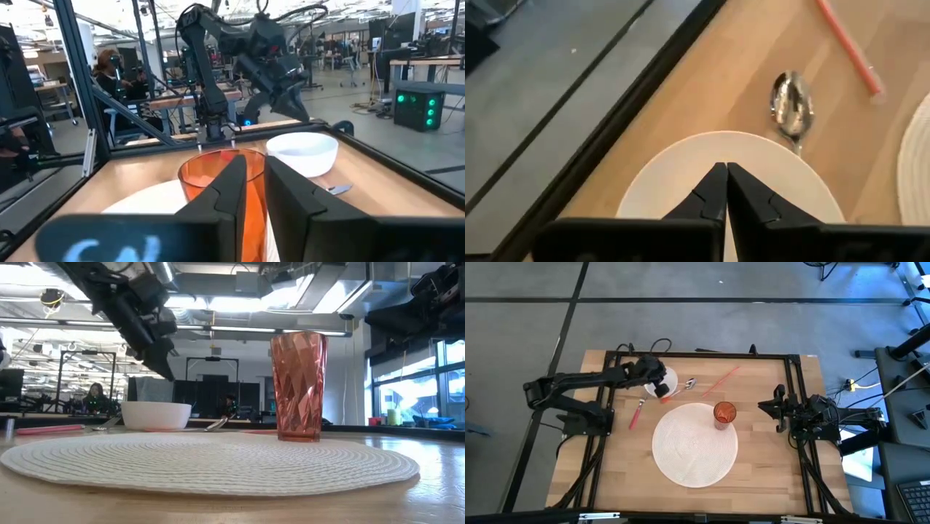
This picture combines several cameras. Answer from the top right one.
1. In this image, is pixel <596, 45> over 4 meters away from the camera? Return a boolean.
false
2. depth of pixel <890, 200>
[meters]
0.20 meters
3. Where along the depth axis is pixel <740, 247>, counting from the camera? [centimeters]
7 centimeters
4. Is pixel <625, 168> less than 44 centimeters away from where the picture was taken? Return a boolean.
true
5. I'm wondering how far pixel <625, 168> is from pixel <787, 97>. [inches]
8 inches
